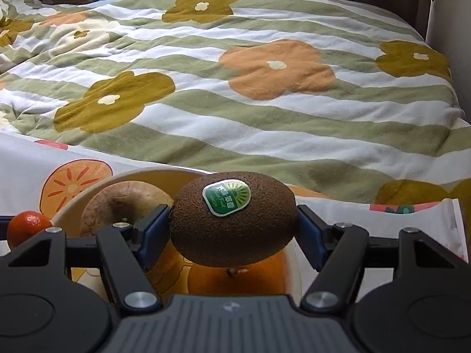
Operator: Would a block dropped immediately to the image-right of the orange near [77, 175] crowd the space between the orange near [77, 175] and the kiwi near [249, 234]?
(A) no
(B) yes
Robot: B
Operator: If this image were projected onto a thin screen and watched from in front of the screen, would the orange near [77, 175] appear to the right or left of the kiwi?
(A) right
(B) left
Robot: B
